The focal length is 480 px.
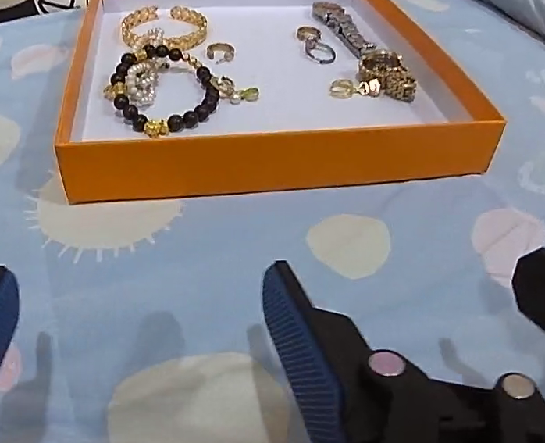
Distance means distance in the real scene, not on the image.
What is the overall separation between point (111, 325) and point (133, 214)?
53 mm

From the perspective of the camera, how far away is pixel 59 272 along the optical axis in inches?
6.59

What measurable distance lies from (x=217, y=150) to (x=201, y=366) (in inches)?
3.26

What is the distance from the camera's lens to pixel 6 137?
214 millimetres

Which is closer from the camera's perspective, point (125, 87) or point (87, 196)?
point (87, 196)

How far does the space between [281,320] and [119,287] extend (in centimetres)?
7.9

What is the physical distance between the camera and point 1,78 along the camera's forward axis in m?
0.25

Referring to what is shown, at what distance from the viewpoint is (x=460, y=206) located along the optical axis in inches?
8.43

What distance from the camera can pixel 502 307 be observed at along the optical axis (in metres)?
0.18

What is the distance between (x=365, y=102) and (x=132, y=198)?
0.15 meters

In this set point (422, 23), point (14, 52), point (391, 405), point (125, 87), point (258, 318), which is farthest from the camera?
point (422, 23)

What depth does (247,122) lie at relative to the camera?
0.799ft

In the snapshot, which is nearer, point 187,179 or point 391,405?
point 391,405

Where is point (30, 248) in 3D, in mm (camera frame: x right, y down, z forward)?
(-94, 13, 172)

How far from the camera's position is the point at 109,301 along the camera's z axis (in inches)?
6.40

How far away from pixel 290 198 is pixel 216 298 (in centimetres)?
5.9

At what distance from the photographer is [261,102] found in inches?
10.12

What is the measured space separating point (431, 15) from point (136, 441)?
37.8 cm

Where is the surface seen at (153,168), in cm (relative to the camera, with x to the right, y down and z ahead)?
(-4.7, -2.1, 18.5)

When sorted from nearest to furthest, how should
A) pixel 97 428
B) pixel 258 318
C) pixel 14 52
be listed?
pixel 97 428 → pixel 258 318 → pixel 14 52

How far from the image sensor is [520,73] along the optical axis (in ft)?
1.02

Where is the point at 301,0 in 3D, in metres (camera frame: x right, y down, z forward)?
(0.030, -0.169, 0.349)

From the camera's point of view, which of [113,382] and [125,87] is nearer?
[113,382]
